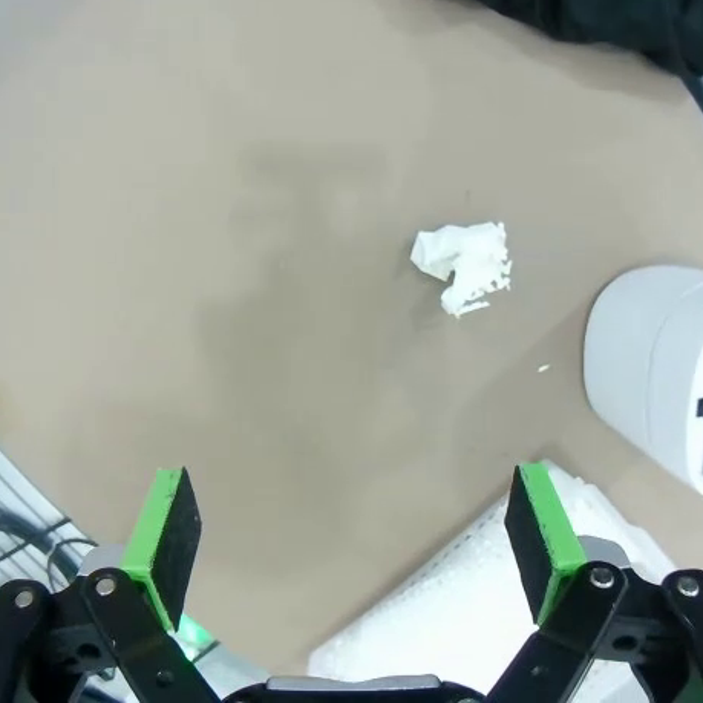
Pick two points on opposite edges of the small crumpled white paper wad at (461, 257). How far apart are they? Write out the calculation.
Real size ≈ 6.1 cm
Endpoints: (453, 225), (474, 310)
Apparent size = √((474 − 453)² + (310 − 225)²) = 88 px
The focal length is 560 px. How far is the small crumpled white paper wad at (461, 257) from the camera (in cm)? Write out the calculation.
Distance from the camera = focal length × real size / apparent size = 560 × 6.1 / 88 = 38.8 cm
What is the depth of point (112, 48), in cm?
30.6
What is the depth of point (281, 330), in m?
0.370
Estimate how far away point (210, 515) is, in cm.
39.2
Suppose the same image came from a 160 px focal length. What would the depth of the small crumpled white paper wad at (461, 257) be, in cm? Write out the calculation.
Distance from the camera = focal length × real size / apparent size = 160 × 6.1 / 88 = 11.1 cm
